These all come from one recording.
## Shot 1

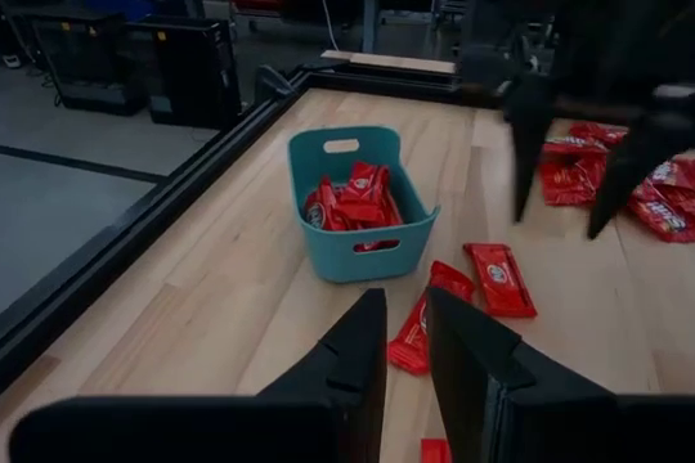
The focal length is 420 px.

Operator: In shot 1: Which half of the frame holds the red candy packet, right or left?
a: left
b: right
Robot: b: right
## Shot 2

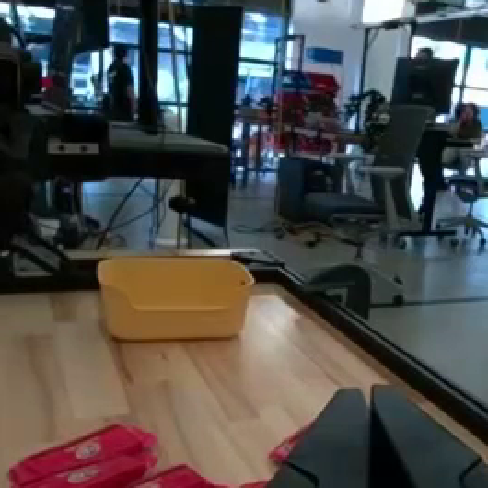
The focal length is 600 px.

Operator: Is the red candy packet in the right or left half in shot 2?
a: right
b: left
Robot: b: left
